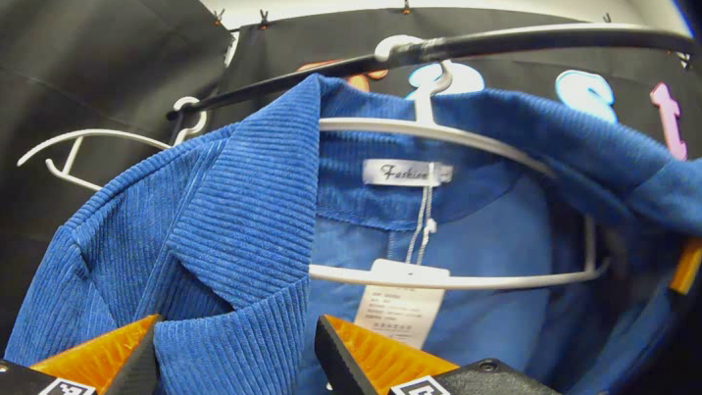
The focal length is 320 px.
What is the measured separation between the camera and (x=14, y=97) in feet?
1.06

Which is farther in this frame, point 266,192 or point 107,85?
point 107,85

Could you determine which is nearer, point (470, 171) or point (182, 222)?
point (182, 222)

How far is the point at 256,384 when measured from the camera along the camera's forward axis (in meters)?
0.12

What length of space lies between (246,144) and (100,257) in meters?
0.12

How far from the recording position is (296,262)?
0.480 ft

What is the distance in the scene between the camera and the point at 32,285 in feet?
0.37

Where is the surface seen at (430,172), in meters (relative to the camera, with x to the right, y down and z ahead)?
(0.055, -0.017, 0.209)

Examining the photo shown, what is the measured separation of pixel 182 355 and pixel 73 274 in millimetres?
94

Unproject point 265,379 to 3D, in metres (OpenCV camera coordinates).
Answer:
(-0.031, 0.099, 0.121)

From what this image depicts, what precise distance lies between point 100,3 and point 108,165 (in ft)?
1.72

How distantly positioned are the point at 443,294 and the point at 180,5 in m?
1.16

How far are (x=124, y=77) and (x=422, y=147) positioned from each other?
82.5 cm

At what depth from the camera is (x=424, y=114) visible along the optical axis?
201mm

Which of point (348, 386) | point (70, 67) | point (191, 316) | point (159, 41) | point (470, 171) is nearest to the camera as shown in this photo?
point (348, 386)

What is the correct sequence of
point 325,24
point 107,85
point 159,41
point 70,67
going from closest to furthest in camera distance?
point 70,67 < point 107,85 < point 159,41 < point 325,24

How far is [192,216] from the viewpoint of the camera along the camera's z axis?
143 millimetres

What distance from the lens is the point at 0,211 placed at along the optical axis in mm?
330

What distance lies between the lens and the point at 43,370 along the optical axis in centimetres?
5.0

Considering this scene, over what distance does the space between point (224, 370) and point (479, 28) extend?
1022mm

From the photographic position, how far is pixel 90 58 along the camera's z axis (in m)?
0.50

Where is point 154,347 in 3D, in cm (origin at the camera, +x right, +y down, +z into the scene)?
(-8.1, 8.2, 10.7)
